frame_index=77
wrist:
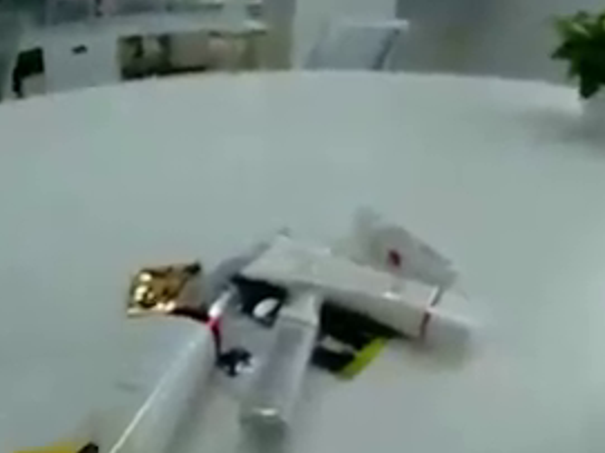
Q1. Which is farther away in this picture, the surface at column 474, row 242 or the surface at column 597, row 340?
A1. the surface at column 474, row 242

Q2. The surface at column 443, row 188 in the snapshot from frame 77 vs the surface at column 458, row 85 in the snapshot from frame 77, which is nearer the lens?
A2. the surface at column 443, row 188 in the snapshot from frame 77

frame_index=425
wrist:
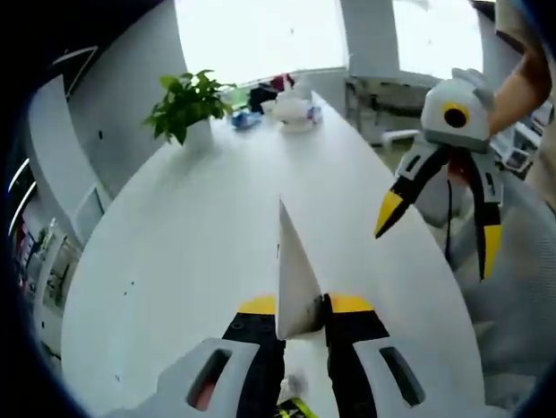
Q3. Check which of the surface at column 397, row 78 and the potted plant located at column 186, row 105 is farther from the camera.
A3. the surface at column 397, row 78

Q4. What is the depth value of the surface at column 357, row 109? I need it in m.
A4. 1.582 meters

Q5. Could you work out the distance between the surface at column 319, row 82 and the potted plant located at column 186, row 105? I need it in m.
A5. 1.571 meters

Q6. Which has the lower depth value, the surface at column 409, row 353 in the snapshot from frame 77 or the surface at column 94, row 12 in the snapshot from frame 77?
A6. the surface at column 409, row 353 in the snapshot from frame 77

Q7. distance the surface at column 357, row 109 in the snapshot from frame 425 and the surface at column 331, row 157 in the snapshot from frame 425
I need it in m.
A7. 1.551 meters

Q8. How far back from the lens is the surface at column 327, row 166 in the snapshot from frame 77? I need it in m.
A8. 0.629 meters

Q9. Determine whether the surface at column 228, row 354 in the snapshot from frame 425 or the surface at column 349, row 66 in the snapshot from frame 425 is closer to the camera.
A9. the surface at column 228, row 354 in the snapshot from frame 425

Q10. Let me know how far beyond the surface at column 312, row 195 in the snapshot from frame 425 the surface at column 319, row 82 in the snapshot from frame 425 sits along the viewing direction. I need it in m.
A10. 1.255 meters

